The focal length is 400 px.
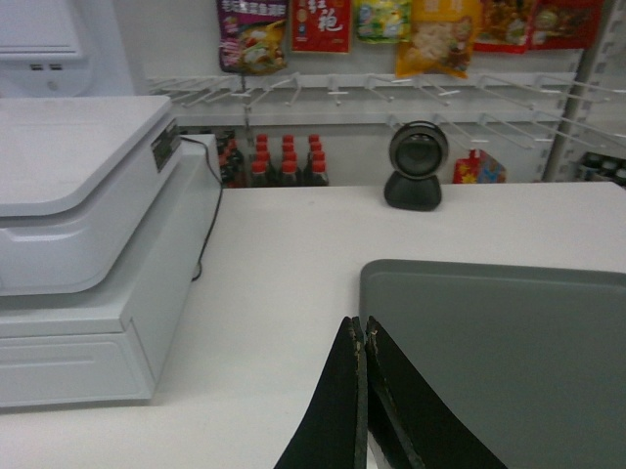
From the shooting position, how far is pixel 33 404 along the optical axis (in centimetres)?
31.8

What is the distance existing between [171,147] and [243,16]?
607mm

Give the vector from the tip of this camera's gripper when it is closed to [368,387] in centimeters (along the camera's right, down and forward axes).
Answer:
(0.1, 0.9, -1.5)

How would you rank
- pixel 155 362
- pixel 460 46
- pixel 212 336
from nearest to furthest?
pixel 155 362 → pixel 212 336 → pixel 460 46

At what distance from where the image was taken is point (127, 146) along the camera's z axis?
0.340 m

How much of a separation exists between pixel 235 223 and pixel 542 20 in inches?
35.44

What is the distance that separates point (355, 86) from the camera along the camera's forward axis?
1.027 m

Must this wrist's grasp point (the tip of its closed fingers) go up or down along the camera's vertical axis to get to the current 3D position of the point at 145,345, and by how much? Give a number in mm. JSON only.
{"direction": "down", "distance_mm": 61}

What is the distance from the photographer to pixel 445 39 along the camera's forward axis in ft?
3.096

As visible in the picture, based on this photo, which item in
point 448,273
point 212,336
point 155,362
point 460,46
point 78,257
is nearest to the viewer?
point 78,257

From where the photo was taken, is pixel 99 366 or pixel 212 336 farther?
pixel 212 336

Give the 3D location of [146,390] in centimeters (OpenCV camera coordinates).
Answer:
(-14.4, 12.2, 32.2)

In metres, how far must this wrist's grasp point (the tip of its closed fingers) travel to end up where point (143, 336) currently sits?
0.269

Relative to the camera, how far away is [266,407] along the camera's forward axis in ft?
1.113

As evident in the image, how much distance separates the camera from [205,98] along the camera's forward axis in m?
1.016

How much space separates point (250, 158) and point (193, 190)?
2.082ft

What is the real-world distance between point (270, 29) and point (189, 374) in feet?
2.682

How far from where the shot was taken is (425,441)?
6.4 cm

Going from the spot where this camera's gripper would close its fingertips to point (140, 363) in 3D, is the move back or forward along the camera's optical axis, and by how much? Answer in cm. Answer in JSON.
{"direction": "forward", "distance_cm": 20.7}

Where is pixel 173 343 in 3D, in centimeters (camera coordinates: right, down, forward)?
(-15.0, 10.2, 39.6)

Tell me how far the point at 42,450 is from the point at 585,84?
4.361 feet

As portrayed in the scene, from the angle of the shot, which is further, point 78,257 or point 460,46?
point 460,46

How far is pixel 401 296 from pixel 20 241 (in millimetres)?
354

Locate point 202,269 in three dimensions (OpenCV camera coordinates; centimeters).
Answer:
(-15.1, 3.4, 50.1)

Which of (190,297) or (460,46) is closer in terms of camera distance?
(190,297)

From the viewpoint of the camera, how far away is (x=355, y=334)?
0.089 meters

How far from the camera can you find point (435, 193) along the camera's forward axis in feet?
2.060
